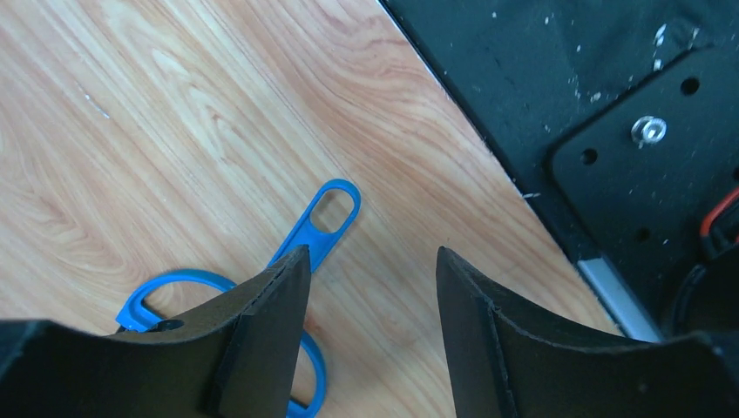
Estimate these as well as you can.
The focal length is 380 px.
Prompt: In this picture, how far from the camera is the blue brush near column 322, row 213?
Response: around 0.167m

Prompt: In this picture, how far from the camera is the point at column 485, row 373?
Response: around 0.082m

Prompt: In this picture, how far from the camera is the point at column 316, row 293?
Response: around 0.178m

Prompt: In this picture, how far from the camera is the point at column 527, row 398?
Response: around 0.061m

